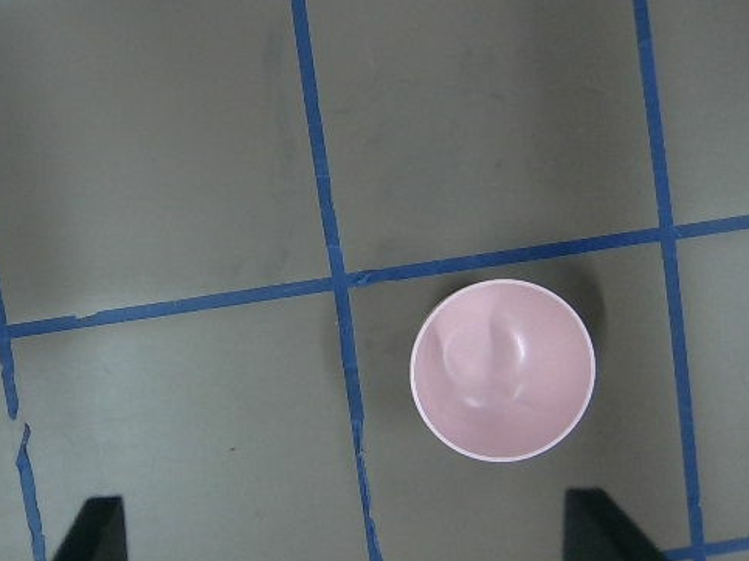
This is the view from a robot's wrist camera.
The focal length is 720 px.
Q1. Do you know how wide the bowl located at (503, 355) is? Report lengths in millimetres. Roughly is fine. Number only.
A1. 117

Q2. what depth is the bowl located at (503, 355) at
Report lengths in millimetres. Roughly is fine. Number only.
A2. 514

